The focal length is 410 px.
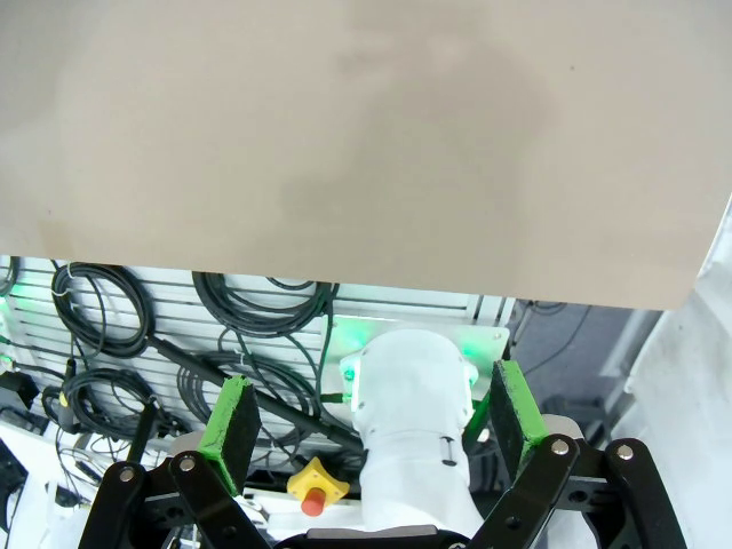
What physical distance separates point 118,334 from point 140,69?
1.513 ft

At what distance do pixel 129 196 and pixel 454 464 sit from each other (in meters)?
0.386

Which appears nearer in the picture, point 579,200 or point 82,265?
point 579,200

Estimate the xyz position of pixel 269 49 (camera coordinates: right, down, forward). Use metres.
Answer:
(-0.061, -0.146, 0.225)

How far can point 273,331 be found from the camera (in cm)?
52.4

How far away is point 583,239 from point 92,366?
0.738 m

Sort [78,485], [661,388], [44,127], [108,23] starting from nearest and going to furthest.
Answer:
[108,23] → [44,127] → [78,485] → [661,388]

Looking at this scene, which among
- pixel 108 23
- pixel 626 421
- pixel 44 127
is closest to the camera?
pixel 108 23

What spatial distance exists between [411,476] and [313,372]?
0.254 metres

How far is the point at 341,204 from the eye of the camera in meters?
0.283

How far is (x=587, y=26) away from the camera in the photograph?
0.201 m

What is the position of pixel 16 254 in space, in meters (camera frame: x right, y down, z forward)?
(-0.363, -0.032, 0.319)

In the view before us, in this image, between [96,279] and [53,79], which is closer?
[53,79]

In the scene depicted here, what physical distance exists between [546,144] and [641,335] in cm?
161.1

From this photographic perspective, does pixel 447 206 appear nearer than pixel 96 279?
Yes

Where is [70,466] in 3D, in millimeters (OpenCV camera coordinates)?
(-684, 418, 718)

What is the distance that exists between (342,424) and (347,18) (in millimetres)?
566

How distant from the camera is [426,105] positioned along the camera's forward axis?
0.795 ft

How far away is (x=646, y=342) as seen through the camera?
55.99 inches

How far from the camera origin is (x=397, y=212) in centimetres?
28.5

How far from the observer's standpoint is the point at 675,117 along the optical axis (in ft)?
0.738

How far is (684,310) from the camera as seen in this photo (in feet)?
3.906

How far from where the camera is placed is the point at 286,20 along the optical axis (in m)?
0.213
